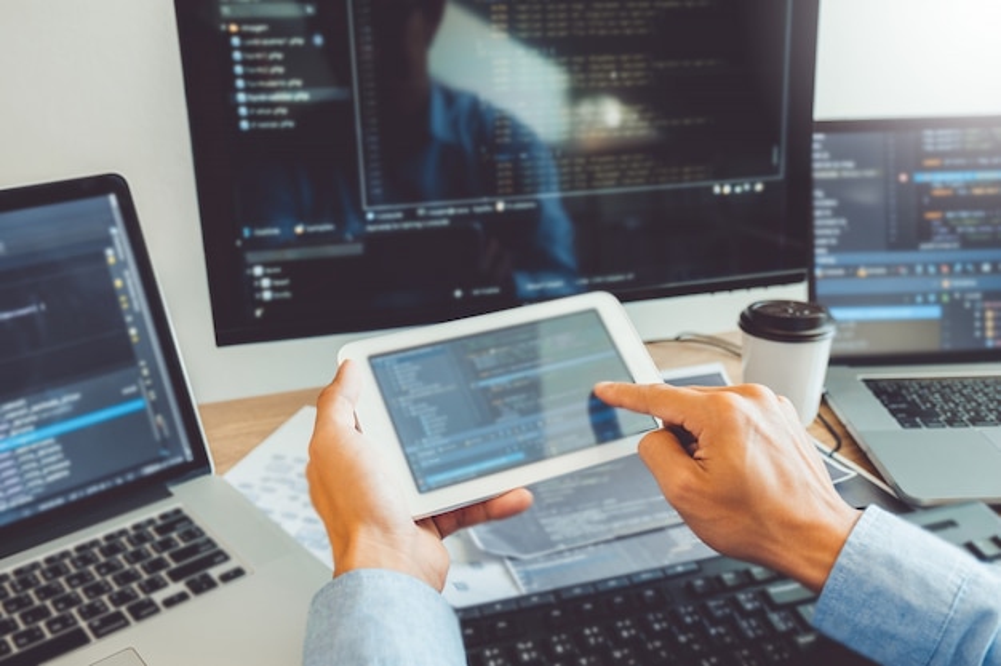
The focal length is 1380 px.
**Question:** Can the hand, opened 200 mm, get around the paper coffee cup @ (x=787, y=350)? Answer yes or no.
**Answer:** yes

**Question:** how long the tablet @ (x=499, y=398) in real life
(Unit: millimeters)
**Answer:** 217 mm or so.

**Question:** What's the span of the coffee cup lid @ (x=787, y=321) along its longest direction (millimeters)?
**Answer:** About 74 mm.

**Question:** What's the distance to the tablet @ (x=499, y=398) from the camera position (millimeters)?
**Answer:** I'd say 1015 mm.

